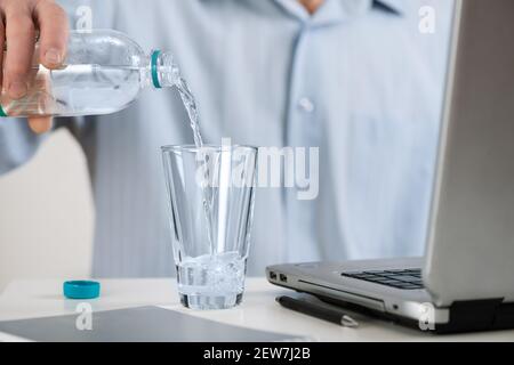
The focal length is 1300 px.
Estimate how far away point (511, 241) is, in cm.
96.7
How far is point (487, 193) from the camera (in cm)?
95.2
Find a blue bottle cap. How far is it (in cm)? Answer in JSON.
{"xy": [81, 290], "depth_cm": 115.8}
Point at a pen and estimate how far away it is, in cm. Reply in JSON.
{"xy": [318, 311], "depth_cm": 103.4}
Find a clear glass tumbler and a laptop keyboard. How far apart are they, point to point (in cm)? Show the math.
Clear glass tumbler: pixel (210, 220), depth ≈ 106.3 cm
Laptop keyboard: pixel (391, 277), depth ≈ 109.9 cm
Gap across the image ≈ 15.9 cm
Depth gap = 109.9 − 106.3 = 3.6 cm
Total distance = √(gap across the image² + depth gap²) = √(15.9² + 3.6²) = 16.3 cm
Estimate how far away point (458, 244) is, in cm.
94.1
